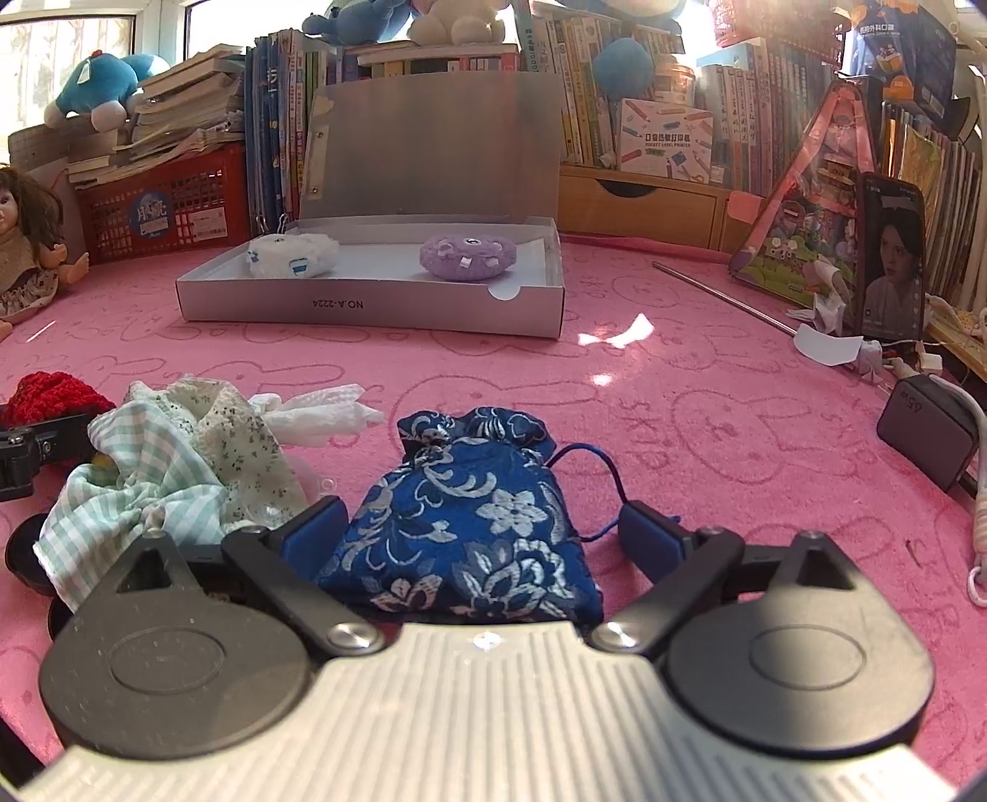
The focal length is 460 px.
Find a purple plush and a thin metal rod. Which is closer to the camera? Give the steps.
Purple plush: pixel (447, 257), depth ≈ 35.3 cm
Thin metal rod: pixel (659, 266), depth ≈ 45.3 cm
Comparison: 35.3 < 45.3
Closer: purple plush
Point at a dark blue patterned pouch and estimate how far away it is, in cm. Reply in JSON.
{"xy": [467, 533], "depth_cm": 11.0}
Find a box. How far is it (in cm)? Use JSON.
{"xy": [666, 140], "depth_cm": 47.1}
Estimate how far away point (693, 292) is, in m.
0.397
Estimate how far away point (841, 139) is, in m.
0.292
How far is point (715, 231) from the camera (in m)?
0.505
